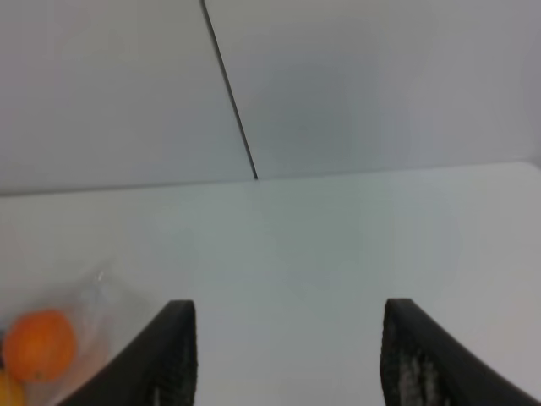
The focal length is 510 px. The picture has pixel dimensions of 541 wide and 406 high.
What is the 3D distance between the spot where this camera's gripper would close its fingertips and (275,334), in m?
0.478

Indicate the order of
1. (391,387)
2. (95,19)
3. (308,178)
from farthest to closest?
(308,178), (95,19), (391,387)

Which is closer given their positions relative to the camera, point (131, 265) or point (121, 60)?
point (121, 60)

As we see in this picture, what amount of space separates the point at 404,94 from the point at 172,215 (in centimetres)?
34.5

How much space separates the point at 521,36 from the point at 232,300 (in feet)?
1.352

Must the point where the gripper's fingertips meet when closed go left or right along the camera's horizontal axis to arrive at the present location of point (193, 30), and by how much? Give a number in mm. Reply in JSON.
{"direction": "left", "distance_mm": 75}

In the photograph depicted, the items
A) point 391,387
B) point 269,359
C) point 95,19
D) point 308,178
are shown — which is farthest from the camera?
point 308,178

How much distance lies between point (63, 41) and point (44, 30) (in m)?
0.019

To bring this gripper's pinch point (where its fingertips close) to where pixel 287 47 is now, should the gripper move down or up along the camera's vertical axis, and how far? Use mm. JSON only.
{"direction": "up", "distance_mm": 184}

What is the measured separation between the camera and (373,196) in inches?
26.30

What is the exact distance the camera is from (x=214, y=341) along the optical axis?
23.30 inches

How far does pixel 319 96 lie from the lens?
1.809 feet

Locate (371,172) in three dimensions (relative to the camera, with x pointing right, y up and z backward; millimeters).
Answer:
(138, 45, -679)

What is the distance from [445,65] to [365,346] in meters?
0.304

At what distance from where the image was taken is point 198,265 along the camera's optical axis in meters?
0.652

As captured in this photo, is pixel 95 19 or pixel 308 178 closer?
pixel 95 19

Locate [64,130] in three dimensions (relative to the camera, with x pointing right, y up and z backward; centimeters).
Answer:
(-24.9, 9.3, -62.8)

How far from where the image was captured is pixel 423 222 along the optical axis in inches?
24.98

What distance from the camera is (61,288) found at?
0.665 metres

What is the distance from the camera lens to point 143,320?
62.1 cm

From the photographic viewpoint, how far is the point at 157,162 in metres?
0.676

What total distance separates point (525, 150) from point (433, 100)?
154 millimetres

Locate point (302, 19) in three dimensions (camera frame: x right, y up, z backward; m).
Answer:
(0.031, 0.170, -0.467)

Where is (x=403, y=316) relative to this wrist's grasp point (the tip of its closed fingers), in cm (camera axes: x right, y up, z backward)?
(2.3, 0.8, 1.5)

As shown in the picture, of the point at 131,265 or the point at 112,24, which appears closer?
the point at 112,24

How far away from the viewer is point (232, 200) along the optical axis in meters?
0.700

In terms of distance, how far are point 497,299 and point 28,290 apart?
1.888 feet
